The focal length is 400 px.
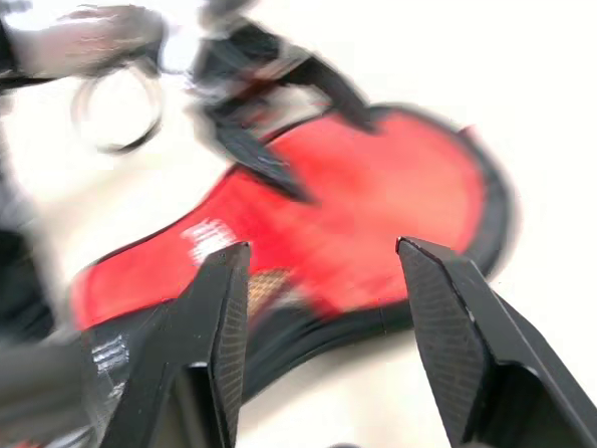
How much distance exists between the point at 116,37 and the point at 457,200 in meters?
0.240

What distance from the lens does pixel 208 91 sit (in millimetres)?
238

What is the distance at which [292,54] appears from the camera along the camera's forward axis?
251 mm

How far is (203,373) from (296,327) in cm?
16.3

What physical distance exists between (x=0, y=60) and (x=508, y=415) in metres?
0.305

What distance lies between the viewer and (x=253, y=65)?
0.238 m

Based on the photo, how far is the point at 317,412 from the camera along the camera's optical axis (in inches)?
8.18

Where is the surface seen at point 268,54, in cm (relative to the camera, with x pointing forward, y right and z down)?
(24.2, -1.9, -10.5)

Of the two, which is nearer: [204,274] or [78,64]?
[204,274]

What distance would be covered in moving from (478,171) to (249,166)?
156mm

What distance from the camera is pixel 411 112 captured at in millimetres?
305

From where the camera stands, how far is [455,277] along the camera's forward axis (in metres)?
0.076

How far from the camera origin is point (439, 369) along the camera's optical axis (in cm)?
7.8

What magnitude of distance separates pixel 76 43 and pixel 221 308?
245 millimetres

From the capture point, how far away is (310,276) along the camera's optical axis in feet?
0.768

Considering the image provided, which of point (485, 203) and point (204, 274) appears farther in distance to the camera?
point (485, 203)

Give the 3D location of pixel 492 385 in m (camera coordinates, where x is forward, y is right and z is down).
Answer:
(0.063, 0.031, 0.025)

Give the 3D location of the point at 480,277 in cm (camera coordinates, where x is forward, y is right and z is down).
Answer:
(7.7, 3.5, 1.0)

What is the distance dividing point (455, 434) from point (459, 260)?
32 millimetres

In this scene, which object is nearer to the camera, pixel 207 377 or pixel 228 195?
pixel 207 377

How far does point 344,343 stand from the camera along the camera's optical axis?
221 mm
